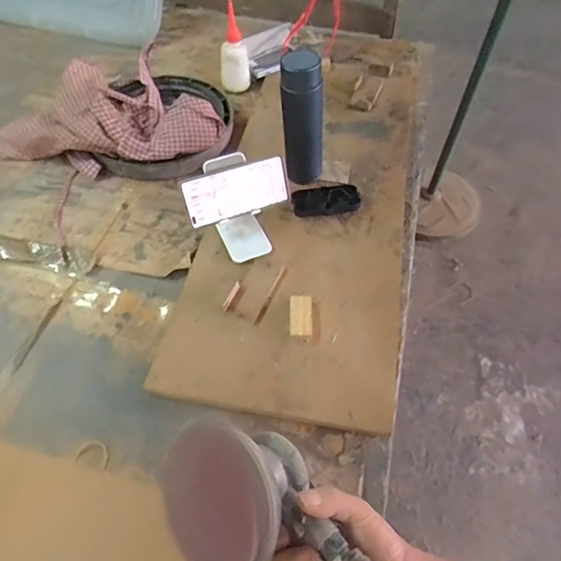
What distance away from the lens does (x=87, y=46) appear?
3.644 ft

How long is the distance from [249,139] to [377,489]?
0.693 metres

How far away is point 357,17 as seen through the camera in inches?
45.19

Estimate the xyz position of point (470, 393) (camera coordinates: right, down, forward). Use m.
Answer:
(0.646, 0.384, 1.517)

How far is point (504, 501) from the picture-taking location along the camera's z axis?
128.3cm

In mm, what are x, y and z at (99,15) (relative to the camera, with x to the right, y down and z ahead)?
(-450, -658, 1106)

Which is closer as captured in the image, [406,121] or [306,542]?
[306,542]

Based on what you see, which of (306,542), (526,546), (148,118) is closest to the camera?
(306,542)

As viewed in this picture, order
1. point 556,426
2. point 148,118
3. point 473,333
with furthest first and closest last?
point 473,333
point 556,426
point 148,118

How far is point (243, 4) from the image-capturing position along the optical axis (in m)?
1.208

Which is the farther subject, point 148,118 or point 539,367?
point 539,367

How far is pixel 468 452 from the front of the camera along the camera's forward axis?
1.368 meters

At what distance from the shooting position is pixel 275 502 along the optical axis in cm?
30.6

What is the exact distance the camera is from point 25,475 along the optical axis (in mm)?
520

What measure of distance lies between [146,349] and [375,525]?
393mm

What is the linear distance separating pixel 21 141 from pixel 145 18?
47.2 cm

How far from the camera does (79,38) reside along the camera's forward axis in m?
1.120

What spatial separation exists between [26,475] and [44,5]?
1.160m

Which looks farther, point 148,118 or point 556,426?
point 556,426

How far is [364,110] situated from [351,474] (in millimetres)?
711

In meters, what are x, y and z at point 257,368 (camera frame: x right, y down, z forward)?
(-0.030, 0.116, 0.582)

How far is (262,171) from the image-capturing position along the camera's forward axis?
26.59 inches

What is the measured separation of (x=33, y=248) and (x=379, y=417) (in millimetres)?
594
